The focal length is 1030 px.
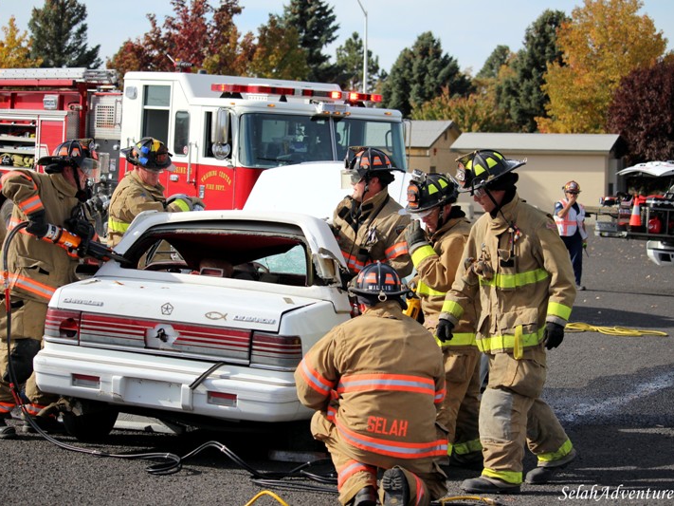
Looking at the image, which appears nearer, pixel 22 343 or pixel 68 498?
pixel 68 498

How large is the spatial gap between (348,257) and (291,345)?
144 centimetres

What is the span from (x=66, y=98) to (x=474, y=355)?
443 inches

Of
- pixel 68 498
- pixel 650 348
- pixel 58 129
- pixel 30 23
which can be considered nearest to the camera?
pixel 68 498

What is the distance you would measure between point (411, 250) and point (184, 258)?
6.02 ft

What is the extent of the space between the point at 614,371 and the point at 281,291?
464 cm

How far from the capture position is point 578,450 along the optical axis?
265 inches

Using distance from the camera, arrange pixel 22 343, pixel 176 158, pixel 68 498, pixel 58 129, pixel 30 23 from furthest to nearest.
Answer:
pixel 30 23 > pixel 58 129 > pixel 176 158 > pixel 22 343 > pixel 68 498

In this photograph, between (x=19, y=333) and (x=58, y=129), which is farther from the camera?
(x=58, y=129)

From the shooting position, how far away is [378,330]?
477 centimetres

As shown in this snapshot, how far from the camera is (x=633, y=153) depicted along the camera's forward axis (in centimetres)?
4724

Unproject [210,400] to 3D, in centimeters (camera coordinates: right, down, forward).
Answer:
(-68, 79, 555)

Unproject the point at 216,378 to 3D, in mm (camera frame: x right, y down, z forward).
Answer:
(-649, 674, 5535)

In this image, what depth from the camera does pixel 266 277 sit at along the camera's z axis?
7149mm

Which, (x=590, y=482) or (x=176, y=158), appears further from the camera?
(x=176, y=158)

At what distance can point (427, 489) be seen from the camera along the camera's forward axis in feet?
15.8

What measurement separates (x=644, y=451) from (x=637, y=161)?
43014mm

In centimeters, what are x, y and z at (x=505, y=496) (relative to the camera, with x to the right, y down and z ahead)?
(93, 134, 566)

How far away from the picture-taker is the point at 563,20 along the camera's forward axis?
192ft

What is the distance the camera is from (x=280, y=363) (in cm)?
551

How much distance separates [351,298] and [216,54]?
41.3 m

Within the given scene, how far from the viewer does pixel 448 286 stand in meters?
6.50

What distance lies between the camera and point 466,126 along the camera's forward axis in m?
62.2
